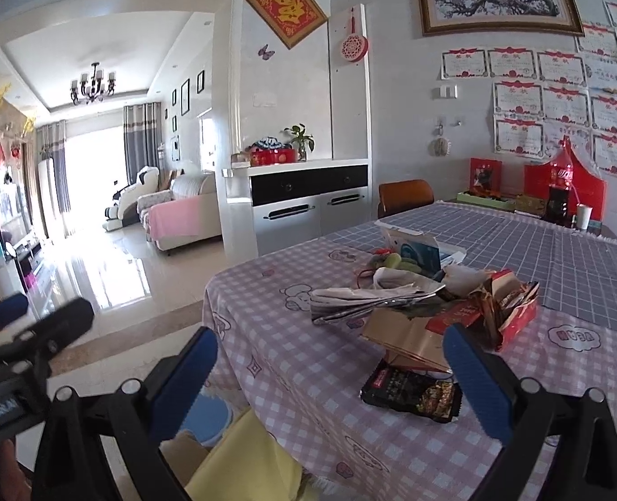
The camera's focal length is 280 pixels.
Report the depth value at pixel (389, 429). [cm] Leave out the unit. 18.8
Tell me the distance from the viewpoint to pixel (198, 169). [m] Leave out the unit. 3.683
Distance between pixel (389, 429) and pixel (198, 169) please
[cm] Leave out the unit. 409.4
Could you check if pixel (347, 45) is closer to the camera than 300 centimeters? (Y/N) Y.
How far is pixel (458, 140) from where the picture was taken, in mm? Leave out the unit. 1276
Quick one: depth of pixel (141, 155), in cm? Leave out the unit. 491.9
